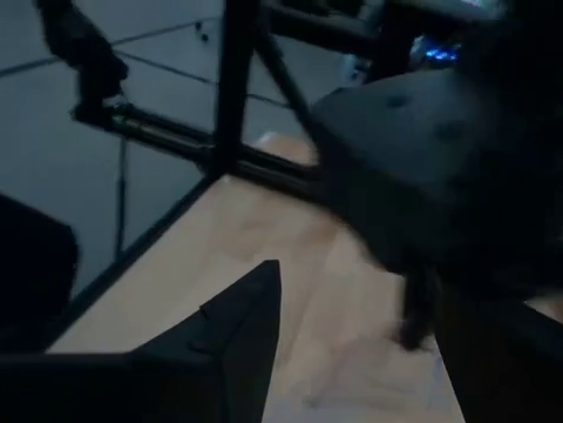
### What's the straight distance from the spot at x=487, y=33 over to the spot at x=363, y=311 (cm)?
38.2 centimetres.

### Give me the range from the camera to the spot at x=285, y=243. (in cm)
52.0 centimetres.

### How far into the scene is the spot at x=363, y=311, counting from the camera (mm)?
446 millimetres.

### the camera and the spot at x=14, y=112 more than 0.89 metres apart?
Yep.

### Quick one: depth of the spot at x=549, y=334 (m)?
0.059 metres.

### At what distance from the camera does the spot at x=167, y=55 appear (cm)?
310.5 centimetres.

